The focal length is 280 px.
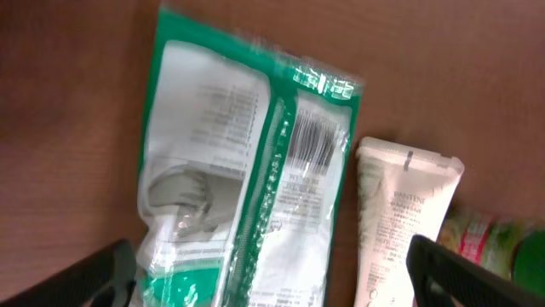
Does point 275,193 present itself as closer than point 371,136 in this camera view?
Yes

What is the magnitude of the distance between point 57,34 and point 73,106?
0.124 ft

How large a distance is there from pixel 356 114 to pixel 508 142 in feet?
0.664

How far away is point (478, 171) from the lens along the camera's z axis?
270mm

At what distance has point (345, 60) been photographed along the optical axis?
0.697 ft

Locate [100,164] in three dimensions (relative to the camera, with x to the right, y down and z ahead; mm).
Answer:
(-94, 5, 149)

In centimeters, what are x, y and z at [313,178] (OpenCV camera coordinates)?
(2.6, 1.6, 18.1)

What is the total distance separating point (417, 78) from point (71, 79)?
0.255 meters

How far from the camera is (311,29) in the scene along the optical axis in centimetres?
20.2

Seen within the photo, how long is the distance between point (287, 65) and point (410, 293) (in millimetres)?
177

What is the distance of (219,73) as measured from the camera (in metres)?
0.156

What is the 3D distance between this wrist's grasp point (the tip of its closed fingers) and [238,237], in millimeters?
65

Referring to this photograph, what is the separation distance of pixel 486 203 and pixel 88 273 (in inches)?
13.02

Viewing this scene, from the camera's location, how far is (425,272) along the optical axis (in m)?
0.084

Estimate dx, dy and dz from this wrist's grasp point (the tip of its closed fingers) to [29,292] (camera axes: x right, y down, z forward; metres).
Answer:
(-0.053, -0.003, -0.034)

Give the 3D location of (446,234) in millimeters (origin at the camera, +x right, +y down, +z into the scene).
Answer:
(148, 68, 233)

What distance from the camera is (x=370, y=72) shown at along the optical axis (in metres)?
0.222

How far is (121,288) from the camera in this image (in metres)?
0.087

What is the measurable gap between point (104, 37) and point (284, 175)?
0.420 feet

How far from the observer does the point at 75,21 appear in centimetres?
14.6

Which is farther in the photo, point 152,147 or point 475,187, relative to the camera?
point 475,187

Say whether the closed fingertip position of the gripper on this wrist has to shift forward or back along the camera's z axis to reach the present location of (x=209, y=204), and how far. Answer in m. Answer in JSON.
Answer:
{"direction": "forward", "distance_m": 0.055}

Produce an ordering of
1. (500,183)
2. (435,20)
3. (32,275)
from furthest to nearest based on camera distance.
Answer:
(500,183) > (435,20) > (32,275)

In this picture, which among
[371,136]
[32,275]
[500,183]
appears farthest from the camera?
[500,183]

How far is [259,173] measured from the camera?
0.162 m

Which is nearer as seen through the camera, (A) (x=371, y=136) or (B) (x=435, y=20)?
(A) (x=371, y=136)

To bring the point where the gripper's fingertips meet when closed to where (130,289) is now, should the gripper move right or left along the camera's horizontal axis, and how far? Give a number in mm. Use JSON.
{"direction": "left", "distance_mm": 47}
